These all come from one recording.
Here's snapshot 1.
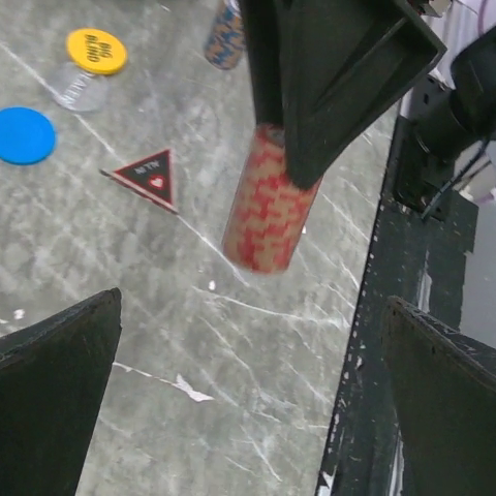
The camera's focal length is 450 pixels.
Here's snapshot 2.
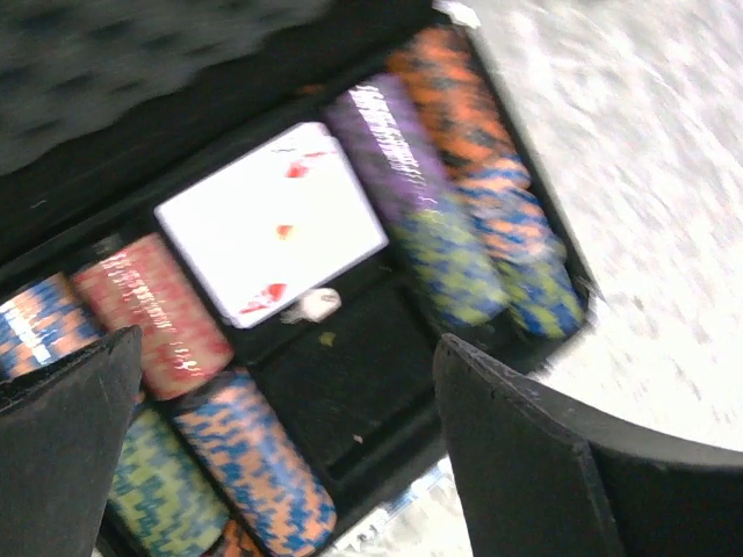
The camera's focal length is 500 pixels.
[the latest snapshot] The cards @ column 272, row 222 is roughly 4 in across.
